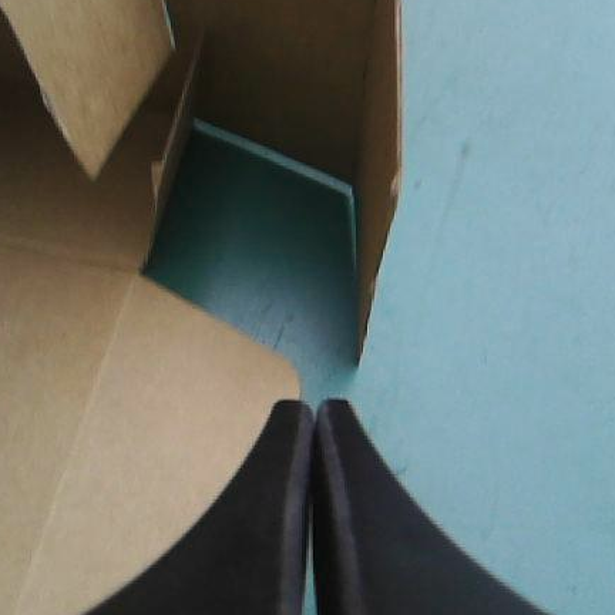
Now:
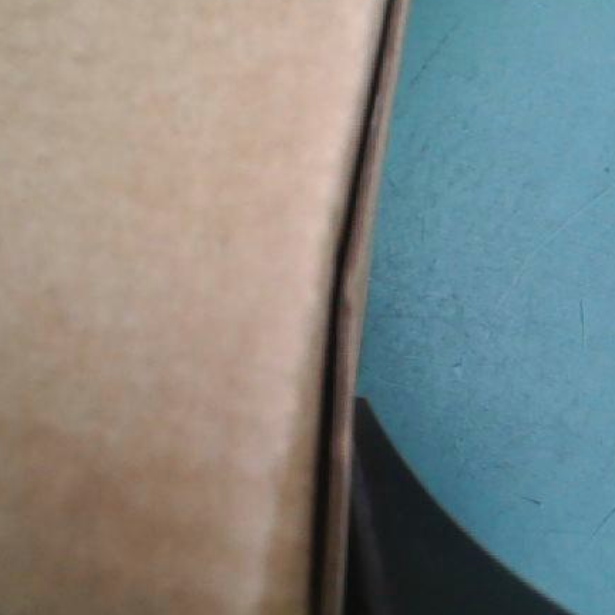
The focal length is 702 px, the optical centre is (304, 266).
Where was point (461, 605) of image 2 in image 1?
on the gripper
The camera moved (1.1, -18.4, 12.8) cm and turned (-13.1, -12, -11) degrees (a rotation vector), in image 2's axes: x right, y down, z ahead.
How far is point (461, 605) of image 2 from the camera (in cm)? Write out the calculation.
In image 1: it moves with the camera, so can't triangulate
Depth ≈ 6.5 cm
